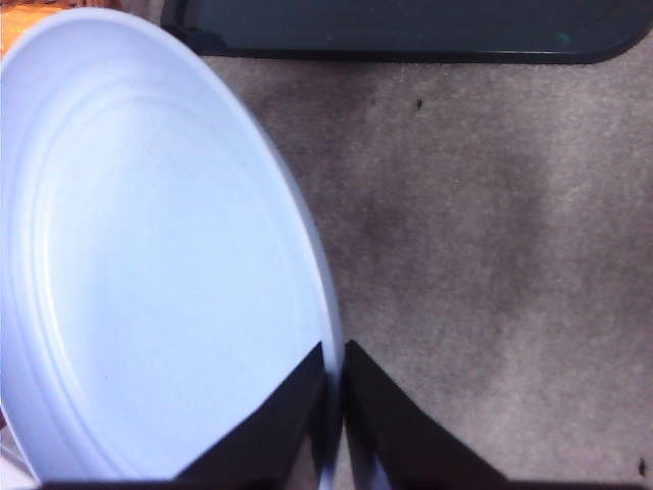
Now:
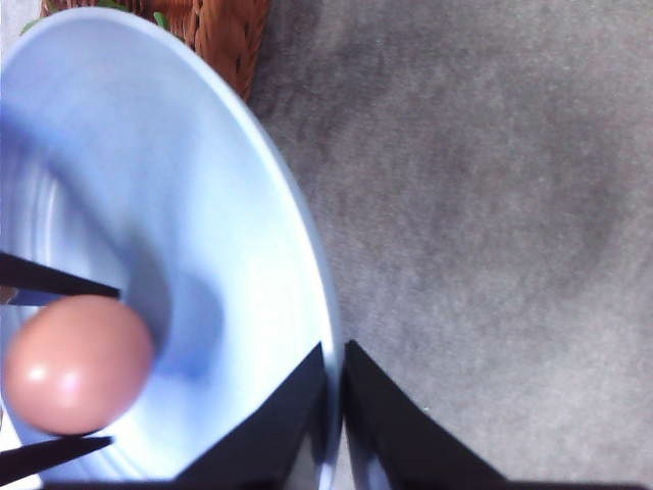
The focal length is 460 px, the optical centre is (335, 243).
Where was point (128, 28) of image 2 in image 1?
moved
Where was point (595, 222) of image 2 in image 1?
[404, 294]
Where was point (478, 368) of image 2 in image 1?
hidden
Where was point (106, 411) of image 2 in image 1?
out of view
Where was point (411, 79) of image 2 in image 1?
hidden
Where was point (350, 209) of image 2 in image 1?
hidden
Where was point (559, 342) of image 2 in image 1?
hidden
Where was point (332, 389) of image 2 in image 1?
on the gripper
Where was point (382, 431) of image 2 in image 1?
on the gripper
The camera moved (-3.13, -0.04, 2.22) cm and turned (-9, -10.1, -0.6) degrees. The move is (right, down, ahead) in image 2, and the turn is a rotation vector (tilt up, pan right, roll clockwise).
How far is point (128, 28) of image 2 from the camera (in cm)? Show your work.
Same point in image 1: it moved, so can't triangulate
Depth ≈ 13.0 cm
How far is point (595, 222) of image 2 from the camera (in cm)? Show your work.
Same point in image 1: (404, 294)
Lens distortion: small
With the camera's turn undone = (404, 294) rotated by (9, 10.1, 0.6) degrees = (489, 223)
Parallax in x = 489 - 595 = -106 px
Pixels from centre = 489 - 335 = 154 px
Depth = (focal length * move right - pixels from centre * move ahead) / parallax = (460 * (-3.13) - 154 * 2.22) / (-106) = (-1439.8 - 341.88) / (-106) = -1781.68 / (-106) = 16.8 cm
